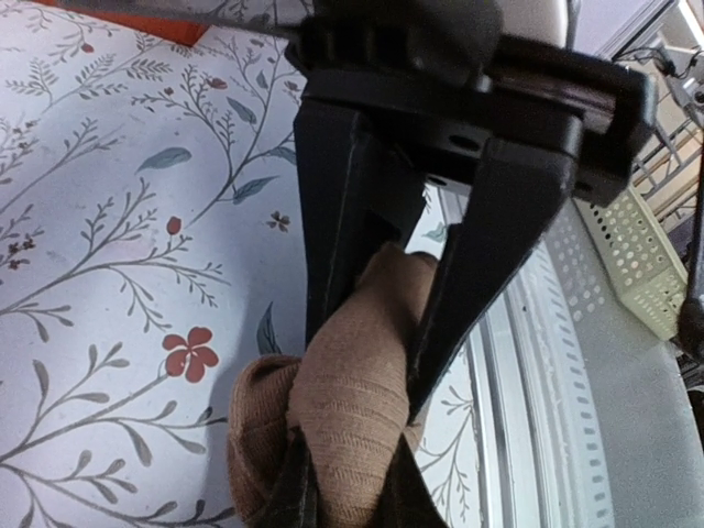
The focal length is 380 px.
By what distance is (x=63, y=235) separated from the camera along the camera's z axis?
98mm

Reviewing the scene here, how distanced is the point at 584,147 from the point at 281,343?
108 millimetres

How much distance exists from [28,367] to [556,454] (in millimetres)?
231

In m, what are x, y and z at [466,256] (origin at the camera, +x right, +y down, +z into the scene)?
(0.026, 0.000, 0.080)

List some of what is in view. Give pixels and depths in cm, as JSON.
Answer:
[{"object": "bunched tan socks", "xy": [350, 413], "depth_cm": 7.6}]

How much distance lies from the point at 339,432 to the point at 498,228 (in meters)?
0.054

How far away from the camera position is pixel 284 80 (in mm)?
224

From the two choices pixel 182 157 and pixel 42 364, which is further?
pixel 182 157

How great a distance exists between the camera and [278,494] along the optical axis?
2.50 inches

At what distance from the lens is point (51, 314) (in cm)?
8.5

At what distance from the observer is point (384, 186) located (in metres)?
0.113

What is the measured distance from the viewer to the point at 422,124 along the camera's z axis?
8.4 cm

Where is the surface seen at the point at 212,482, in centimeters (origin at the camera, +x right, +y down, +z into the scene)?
(-3.7, 6.1, 8.6)

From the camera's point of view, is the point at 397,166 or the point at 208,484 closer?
the point at 208,484

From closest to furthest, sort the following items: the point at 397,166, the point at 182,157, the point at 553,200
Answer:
the point at 553,200, the point at 397,166, the point at 182,157

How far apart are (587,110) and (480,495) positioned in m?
0.143

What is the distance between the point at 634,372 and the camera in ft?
0.923

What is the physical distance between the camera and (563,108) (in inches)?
2.70
